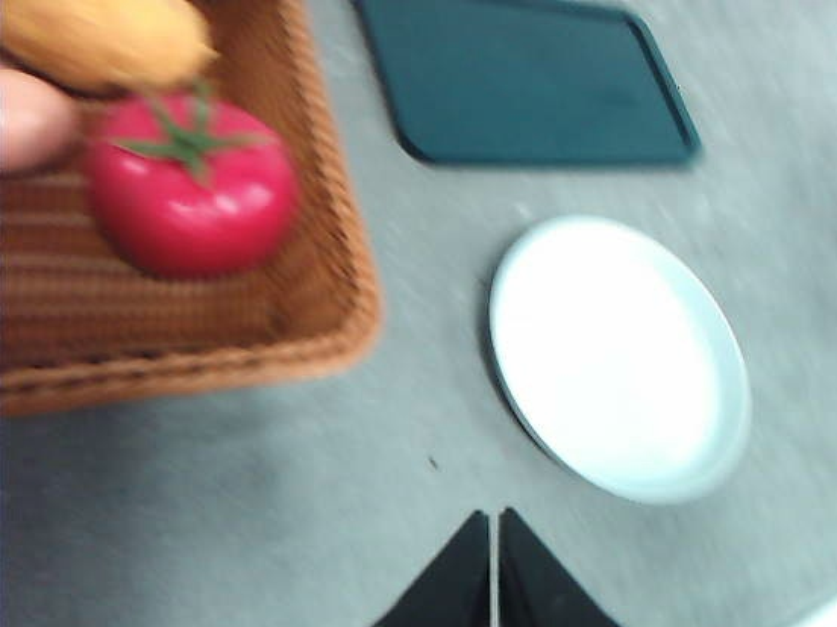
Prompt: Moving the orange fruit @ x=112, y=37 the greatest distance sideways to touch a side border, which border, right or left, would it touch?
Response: right

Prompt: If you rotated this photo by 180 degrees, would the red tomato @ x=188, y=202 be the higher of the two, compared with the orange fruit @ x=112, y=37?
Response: yes

